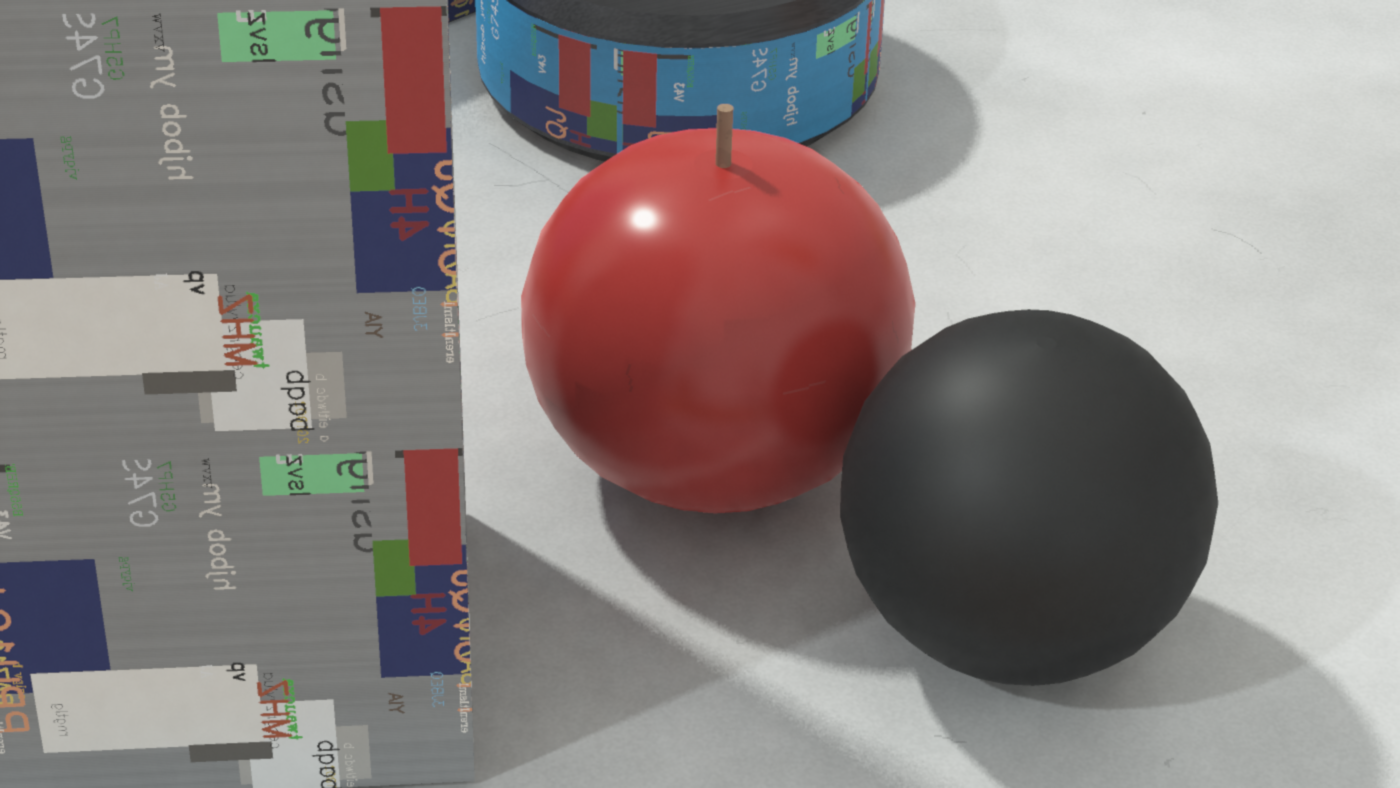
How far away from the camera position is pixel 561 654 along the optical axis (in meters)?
0.405

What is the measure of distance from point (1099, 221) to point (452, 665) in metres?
0.197

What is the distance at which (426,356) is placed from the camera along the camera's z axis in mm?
336

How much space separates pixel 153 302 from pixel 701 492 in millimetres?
113

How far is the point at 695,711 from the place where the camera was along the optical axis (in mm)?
396

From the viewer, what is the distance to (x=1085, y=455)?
36.7cm

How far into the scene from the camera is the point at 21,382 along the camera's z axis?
0.332 metres

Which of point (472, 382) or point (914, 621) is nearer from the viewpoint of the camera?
point (914, 621)

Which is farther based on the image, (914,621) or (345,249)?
(914,621)

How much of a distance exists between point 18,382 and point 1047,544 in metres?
0.142

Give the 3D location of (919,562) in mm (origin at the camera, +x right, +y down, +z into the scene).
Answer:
(32, 24, 374)

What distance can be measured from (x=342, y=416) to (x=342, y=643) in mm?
39

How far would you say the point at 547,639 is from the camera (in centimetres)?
40.8

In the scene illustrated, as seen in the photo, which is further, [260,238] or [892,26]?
[892,26]

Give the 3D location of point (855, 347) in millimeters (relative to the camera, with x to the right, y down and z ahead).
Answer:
(24, -7, 404)

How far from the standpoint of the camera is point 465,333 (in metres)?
0.475

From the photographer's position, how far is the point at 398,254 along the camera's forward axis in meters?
0.326

